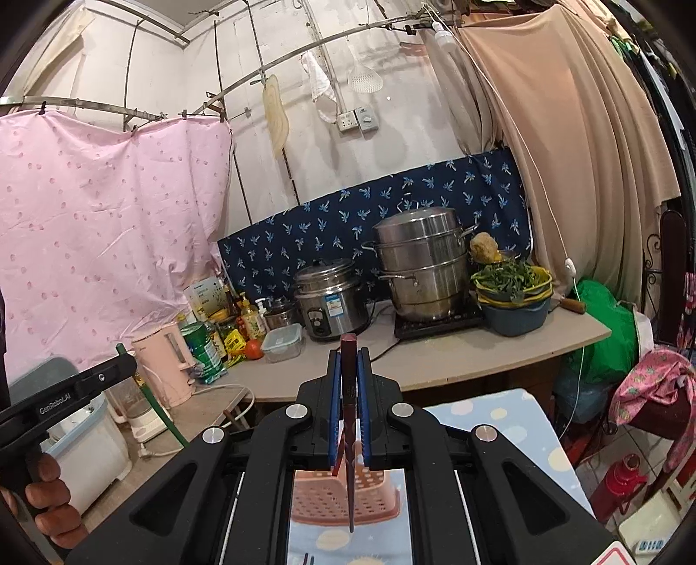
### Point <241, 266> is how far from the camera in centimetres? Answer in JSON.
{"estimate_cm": 129.7}

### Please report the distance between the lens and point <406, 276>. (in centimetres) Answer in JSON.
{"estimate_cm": 75.5}

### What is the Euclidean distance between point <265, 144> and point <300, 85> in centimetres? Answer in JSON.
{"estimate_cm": 37.0}

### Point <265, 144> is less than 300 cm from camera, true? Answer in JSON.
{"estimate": true}

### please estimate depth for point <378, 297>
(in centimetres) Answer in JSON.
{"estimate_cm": 123.2}

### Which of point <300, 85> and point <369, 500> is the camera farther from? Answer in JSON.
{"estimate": "point <300, 85>"}

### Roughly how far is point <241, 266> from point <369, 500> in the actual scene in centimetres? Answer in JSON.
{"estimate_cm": 123.7}

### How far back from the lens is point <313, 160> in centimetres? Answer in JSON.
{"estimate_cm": 117.0}

